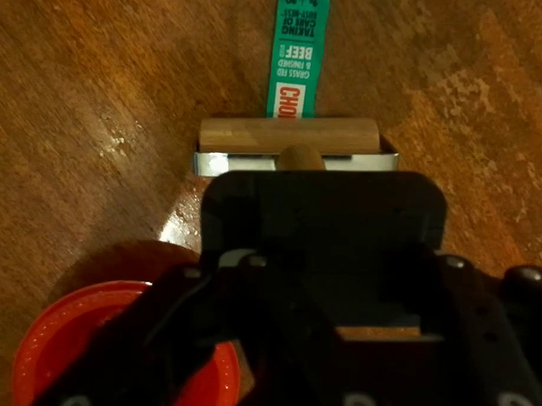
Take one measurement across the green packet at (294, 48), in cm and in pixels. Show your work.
True size: about 3.5 cm
Endpoints: (273, 46), (322, 51)
Size in pixels = sqrt((322 - 273)^2 + (51 - 46)^2) = 49 px
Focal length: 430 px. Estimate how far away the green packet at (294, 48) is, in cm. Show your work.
Distance = focal length * true size / size in pixels = 430 * 3.5 / 49 = 30.7 cm
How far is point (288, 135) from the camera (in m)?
0.248
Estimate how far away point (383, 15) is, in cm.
30.6
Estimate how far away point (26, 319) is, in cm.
32.7
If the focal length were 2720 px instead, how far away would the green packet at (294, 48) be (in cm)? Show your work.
Distance = focal length * true size / size in pixels = 2720 * 3.5 / 49 = 194.3 cm
